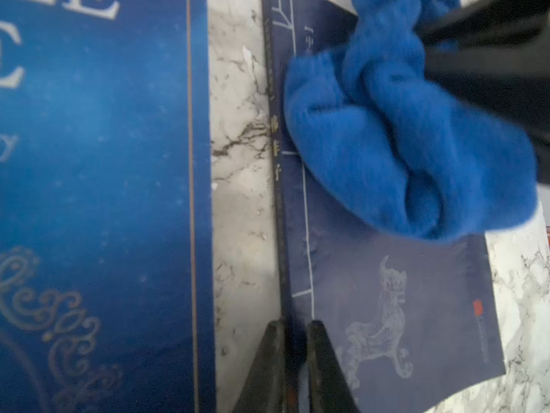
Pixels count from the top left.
From the camera's view, is the stiff navy book near (398, 289) to the left of my hand? Return JSON.
=> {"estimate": false}
is the claw on the left of the limp blue cloth near (390, 137)? Return JSON.
=> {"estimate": true}
In this photo, would you say the stiff navy book near (398, 289) is down or up from the limp blue cloth near (390, 137)? Return JSON.
=> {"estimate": "down"}
Is a 0.02 m forward movement of the gripper going to undershoot the stiff navy book near (398, 289) with the fingertips? Return JSON.
=> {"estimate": true}
